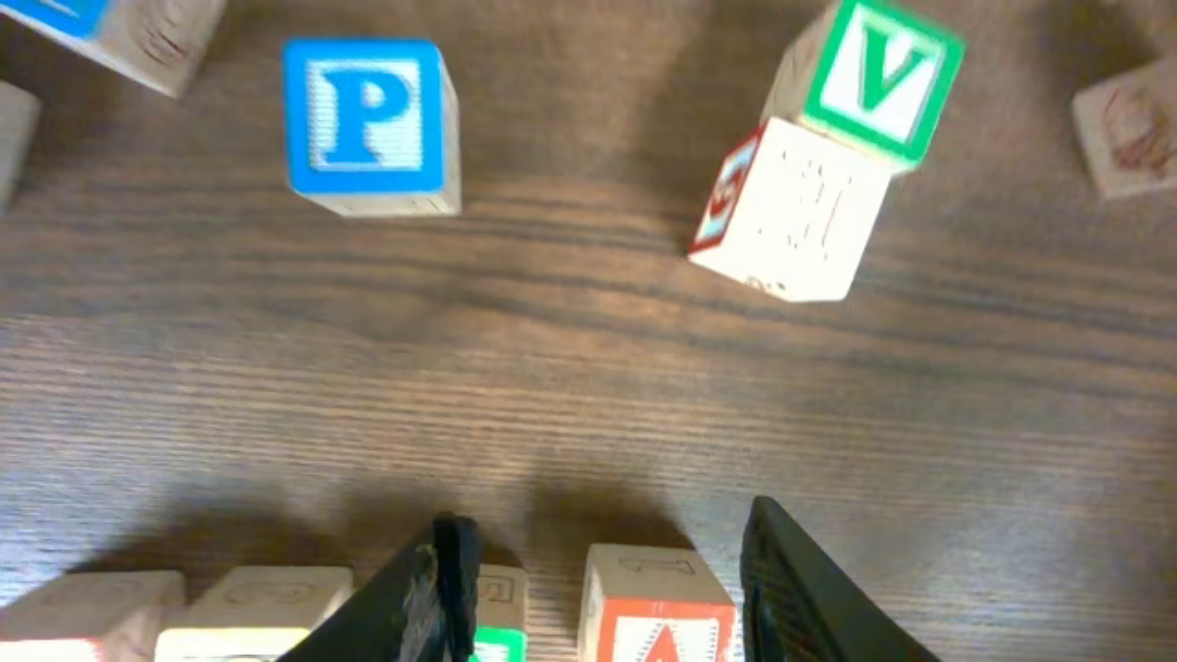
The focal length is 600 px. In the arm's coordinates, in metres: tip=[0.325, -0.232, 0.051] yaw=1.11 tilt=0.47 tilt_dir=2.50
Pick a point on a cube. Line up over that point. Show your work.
Cube: at (374, 157)
Going straight down, the gripper lands at: (563, 461)
Gap right in the image ~ -0.041 m
Gap up in the image ~ 0.069 m
Image right, in the arm's axes = (cos(yaw), sin(yaw)) = (cos(1.11), sin(1.11)) = (0.445, 0.896)
Image up, in the arm's axes = (-sin(yaw), cos(yaw)) = (-0.896, 0.445)
Move = gap right * image right + gap up * image up = -0.041 * (0.445, 0.896) + 0.069 * (-0.896, 0.445) = (-0.080, -0.006) m
Goal = tip + move = (0.325, -0.232) + (-0.080, -0.006) = (0.245, -0.238) m
Distance to move = sqrt((-0.080)**2 + (-0.006)**2) = 0.080 m
Lined up already (within 0.02 m)? 0.080 >= 0.02, so no
